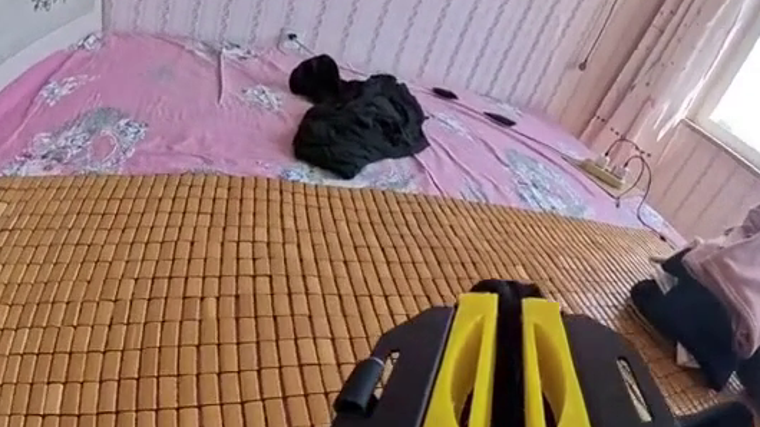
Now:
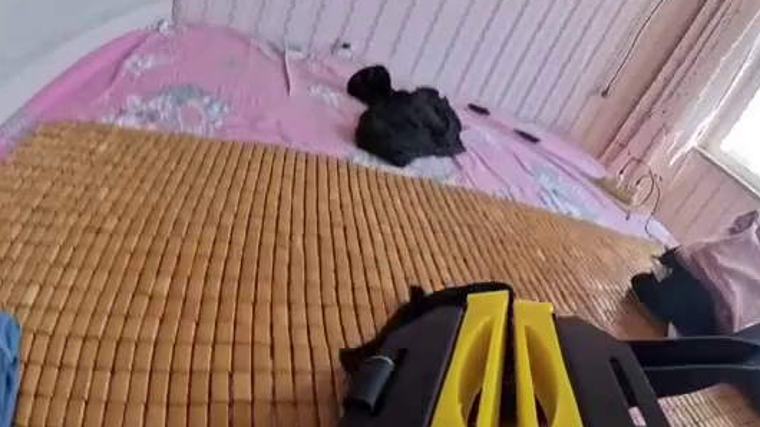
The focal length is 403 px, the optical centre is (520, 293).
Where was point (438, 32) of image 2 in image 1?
[393, 12]
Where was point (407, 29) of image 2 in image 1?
[359, 11]
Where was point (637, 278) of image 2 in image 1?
[637, 288]
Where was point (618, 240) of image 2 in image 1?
[611, 236]
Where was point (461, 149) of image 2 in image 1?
[423, 145]
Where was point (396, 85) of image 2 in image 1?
[347, 75]
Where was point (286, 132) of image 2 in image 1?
[208, 152]
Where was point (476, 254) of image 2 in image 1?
[442, 285]
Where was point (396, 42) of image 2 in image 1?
[348, 25]
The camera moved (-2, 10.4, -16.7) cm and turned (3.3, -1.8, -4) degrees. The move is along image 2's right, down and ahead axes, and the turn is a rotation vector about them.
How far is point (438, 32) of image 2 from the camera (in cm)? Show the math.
In image 1: (393, 12)
Lens distortion: too large to triangulate
Depth ≈ 175.1 cm
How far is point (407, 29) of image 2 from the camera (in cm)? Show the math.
In image 1: (359, 11)
Lens distortion: too large to triangulate
Depth ≈ 168.3 cm
